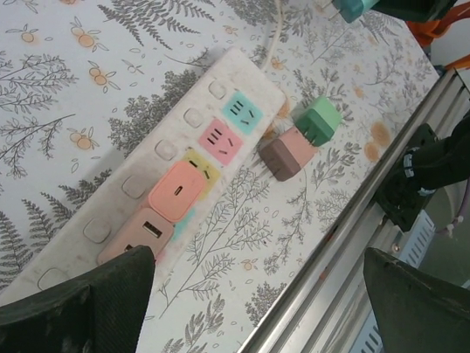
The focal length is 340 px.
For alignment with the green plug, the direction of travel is right.
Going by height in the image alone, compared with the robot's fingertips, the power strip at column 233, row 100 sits higher.
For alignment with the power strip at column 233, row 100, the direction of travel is left.
